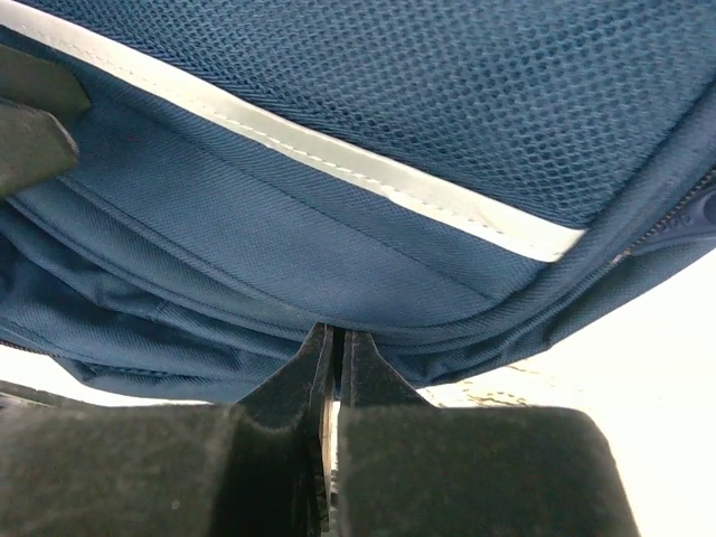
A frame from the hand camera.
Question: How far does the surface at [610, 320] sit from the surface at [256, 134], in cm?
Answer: 15.3

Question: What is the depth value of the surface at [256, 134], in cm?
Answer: 10.3

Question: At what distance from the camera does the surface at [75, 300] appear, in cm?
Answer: 16.0

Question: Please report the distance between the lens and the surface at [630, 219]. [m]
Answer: 0.087

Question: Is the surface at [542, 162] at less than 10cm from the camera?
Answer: yep

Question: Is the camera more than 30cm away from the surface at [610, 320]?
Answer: nope

